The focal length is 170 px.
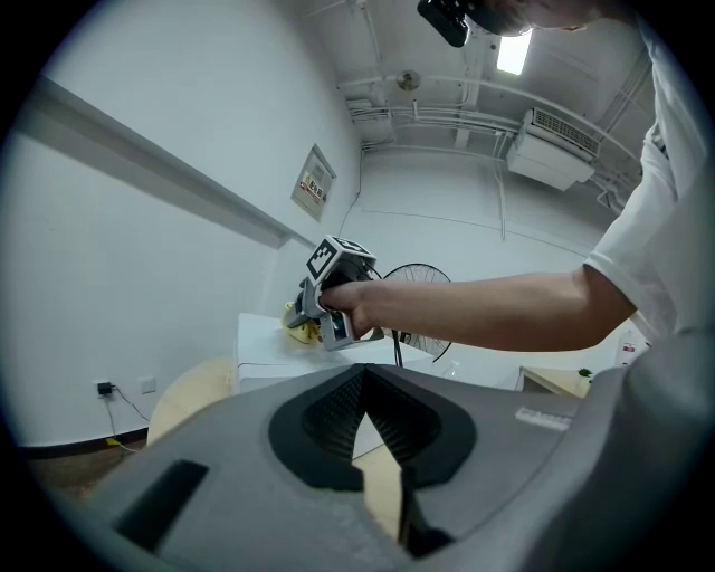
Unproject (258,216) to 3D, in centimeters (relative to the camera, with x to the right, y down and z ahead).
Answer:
(-71.0, -46.8, 101.0)

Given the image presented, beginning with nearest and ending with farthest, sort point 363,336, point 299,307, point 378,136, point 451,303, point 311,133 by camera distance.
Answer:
1. point 451,303
2. point 363,336
3. point 299,307
4. point 311,133
5. point 378,136

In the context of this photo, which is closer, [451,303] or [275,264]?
[451,303]

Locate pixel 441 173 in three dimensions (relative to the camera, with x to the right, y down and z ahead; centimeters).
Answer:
(97.9, -136.0, 175.1)

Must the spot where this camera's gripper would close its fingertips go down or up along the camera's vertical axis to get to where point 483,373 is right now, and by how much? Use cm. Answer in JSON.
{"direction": "down", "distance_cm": 85.3}

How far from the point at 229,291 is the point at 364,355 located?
107.6cm

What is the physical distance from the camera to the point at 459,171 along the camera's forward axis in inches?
66.61

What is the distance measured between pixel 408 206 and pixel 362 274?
73.60 inches

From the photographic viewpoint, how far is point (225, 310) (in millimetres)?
935

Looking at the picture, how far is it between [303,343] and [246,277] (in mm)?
1033

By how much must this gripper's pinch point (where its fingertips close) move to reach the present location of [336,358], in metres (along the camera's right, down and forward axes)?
(-0.055, 0.083, 0.185)

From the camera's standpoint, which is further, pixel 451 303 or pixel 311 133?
pixel 311 133

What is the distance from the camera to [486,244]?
1.555 metres

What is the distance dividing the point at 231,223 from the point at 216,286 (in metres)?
0.402

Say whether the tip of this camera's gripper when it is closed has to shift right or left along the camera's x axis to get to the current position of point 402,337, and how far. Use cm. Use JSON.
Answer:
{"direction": "right", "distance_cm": 31.0}

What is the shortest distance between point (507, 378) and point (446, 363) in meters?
0.718

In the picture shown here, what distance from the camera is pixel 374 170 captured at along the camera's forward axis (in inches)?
77.99

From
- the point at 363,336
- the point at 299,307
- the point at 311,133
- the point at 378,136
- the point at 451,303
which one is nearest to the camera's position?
the point at 451,303

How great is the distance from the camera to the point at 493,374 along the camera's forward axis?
1.342m

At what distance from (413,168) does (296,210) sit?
5.270 feet

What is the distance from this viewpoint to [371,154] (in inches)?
79.02

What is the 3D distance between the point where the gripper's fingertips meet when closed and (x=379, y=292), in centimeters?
11.9

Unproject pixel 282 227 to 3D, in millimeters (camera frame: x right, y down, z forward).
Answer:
(-602, -429, 1168)

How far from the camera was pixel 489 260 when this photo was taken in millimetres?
1527

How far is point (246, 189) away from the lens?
77.3 centimetres

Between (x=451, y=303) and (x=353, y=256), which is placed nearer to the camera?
(x=451, y=303)

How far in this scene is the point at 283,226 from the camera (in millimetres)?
1153
